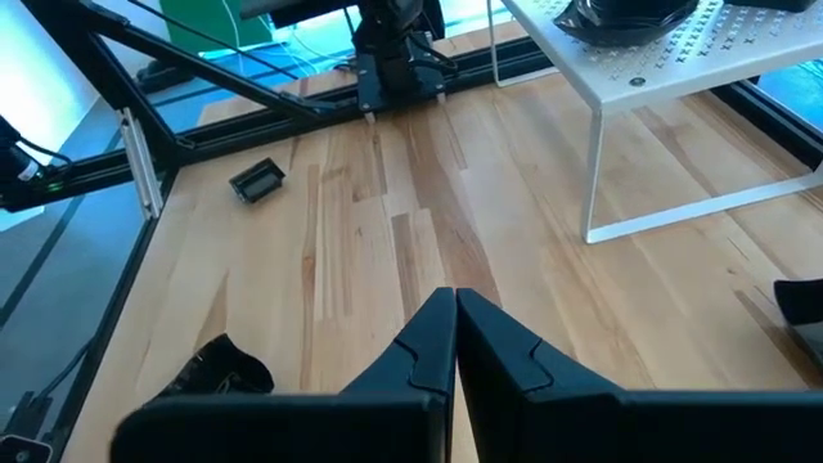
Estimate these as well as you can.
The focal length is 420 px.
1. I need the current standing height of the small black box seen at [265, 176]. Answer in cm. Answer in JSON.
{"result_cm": 1.7}
